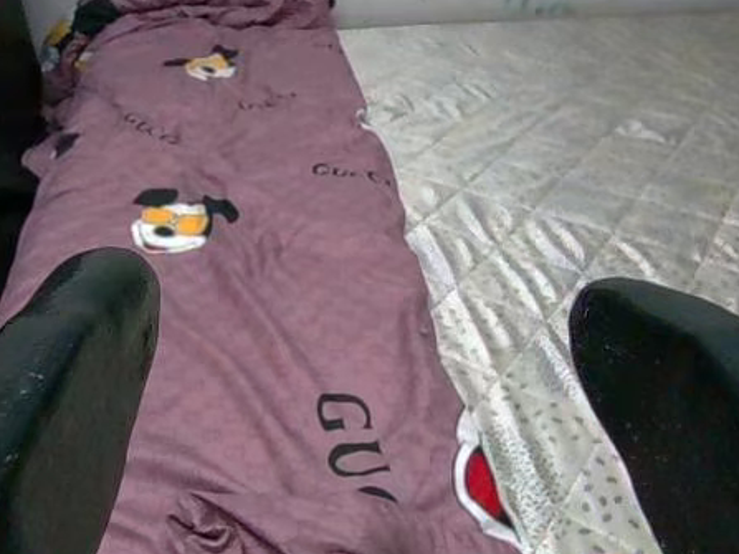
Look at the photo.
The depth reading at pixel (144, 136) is 885 mm.
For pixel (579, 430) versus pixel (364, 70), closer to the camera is pixel (579, 430).
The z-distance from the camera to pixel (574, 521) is 486 mm.
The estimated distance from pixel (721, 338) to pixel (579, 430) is 506 mm.
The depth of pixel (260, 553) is 391 mm.
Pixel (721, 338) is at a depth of 75 mm.
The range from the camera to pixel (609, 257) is 743 mm.
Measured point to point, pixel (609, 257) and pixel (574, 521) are 342 mm apart.
